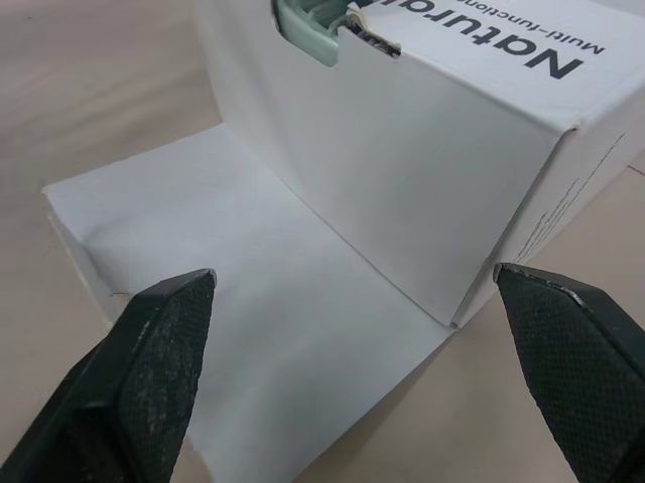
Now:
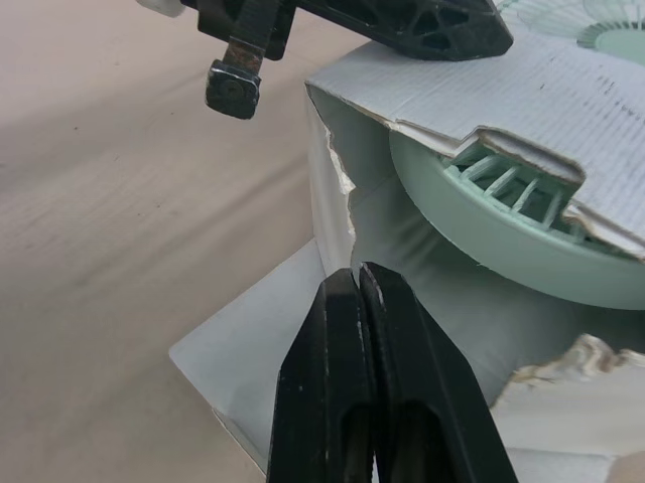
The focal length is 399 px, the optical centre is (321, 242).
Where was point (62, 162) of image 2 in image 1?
[33, 52]
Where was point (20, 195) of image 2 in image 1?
out of view
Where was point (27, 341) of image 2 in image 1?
out of view
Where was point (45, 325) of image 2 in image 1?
out of view
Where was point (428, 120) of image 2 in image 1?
out of view
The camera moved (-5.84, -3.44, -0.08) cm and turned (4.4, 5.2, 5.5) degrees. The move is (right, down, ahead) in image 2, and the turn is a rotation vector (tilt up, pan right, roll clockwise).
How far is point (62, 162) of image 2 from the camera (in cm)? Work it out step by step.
In image 1: (33, 52)
Lens distortion: small
Corrected for the turn = (33, 52) rotated by (-4.4, -5.2, -5.5) degrees = (-32, 107)
Shift in x = -32 - 62 = -94 px
Pixels from centre = -32 - 321 = -353 px
Depth = (focal length × move right - pixels from centre × move ahead) / shift = (399 × (-5.84) - (-353) × (-0.08)) / (-94) = (-2330.16 - 28.24) / (-94) = -2358.4 / (-94) = 25.1 cm
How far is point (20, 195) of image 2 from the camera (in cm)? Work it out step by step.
In image 1: out of view, so can't triangulate
Depth ≈ 23.0 cm
